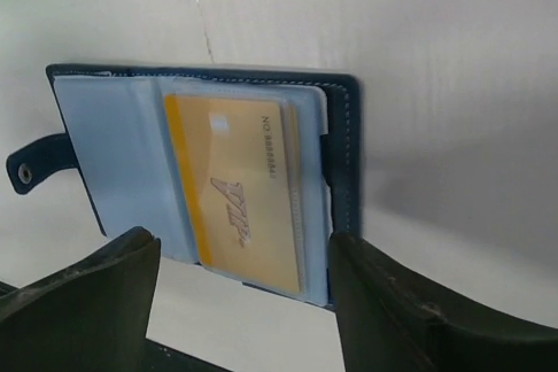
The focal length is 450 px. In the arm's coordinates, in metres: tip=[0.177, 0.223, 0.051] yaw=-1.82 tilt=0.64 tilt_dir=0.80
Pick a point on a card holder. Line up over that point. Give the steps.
Card holder: at (118, 140)
Spot straight below the gripper: (288, 195)
Gap right in the picture ≈ -0.090 m
Gap up in the picture ≈ -0.001 m
Picture right, in the arm's axes = (cos(yaw), sin(yaw)) = (cos(-1.82), sin(-1.82)) = (-0.247, -0.969)
Picture up, in the arm's axes = (-sin(yaw), cos(yaw)) = (0.969, -0.247)
Move = gap right * picture right + gap up * picture up = -0.090 * (-0.247, -0.969) + (-0.001) * (0.969, -0.247) = (0.021, 0.087) m
New position = tip + move = (0.177, 0.223) + (0.021, 0.087) = (0.198, 0.310) m
Length of the move = sqrt(0.021^2 + 0.087^2) = 0.089 m
Lined up to begin with (within 0.02 m)? 0.089 >= 0.02, so no
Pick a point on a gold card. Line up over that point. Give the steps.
Gold card: at (227, 140)
Spot straight below the gripper: (288, 195)
Gap right in the picture ≈ -0.027 m
Gap up in the picture ≈ 0.016 m
Picture right, in the arm's axes = (cos(yaw), sin(yaw)) = (cos(-1.82), sin(-1.82)) = (-0.247, -0.969)
Picture up, in the arm's axes = (-sin(yaw), cos(yaw)) = (0.969, -0.247)
Move = gap right * picture right + gap up * picture up = -0.027 * (-0.247, -0.969) + 0.016 * (0.969, -0.247) = (0.022, 0.022) m
New position = tip + move = (0.177, 0.223) + (0.022, 0.022) = (0.199, 0.245) m
Length of the move = sqrt(0.022^2 + 0.022^2) = 0.031 m
Lined up to begin with (within 0.02 m)? 0.031 >= 0.02, so no
